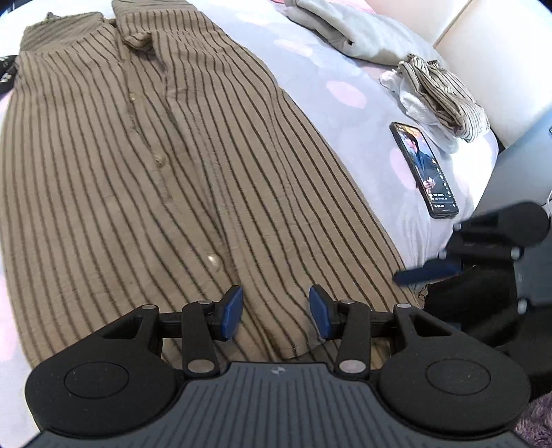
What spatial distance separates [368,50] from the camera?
15.65 inches

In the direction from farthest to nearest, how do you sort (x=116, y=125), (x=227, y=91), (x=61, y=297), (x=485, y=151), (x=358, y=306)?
1. (x=485, y=151)
2. (x=227, y=91)
3. (x=116, y=125)
4. (x=61, y=297)
5. (x=358, y=306)

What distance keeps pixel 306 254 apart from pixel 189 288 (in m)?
0.095

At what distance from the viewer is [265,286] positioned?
186 mm

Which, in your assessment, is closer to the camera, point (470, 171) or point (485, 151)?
point (470, 171)

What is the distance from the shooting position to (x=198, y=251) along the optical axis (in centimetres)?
17.8

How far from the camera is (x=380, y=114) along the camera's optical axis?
34.9cm

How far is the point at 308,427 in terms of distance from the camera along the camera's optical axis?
0.042m

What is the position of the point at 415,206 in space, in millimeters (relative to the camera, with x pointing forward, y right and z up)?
(287, 171, 28)

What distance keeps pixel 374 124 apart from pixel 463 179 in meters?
0.207

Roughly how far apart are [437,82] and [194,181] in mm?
470

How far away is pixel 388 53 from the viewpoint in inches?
16.81

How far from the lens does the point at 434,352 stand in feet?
0.194

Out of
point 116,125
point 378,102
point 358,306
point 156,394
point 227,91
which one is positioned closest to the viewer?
point 156,394

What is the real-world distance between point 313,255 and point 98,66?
0.338 metres

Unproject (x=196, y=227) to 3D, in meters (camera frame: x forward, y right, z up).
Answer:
(0.183, -0.059, 0.001)

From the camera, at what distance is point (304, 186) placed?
9.25 inches

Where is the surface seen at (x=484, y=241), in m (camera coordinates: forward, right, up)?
(0.174, 0.182, -0.010)

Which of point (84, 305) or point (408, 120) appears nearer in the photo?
point (84, 305)

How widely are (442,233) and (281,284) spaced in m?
0.238

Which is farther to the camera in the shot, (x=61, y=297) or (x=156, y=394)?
(x=61, y=297)

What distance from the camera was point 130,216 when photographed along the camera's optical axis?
16.7cm

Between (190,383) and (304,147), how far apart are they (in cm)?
24.2
